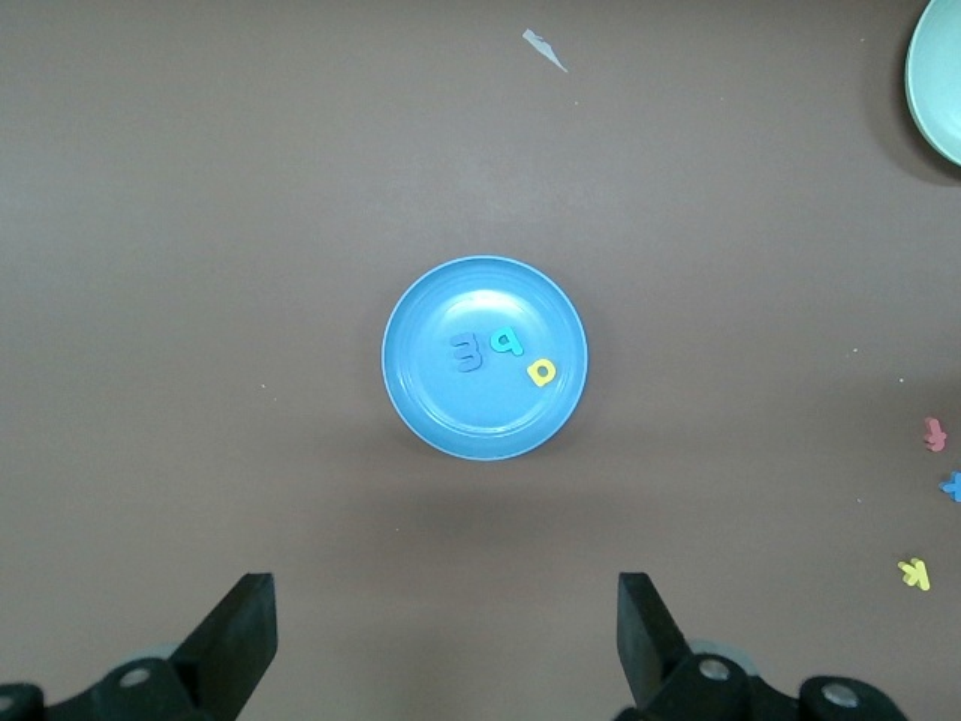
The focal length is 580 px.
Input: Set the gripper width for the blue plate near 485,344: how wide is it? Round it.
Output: Approx. 8 inches
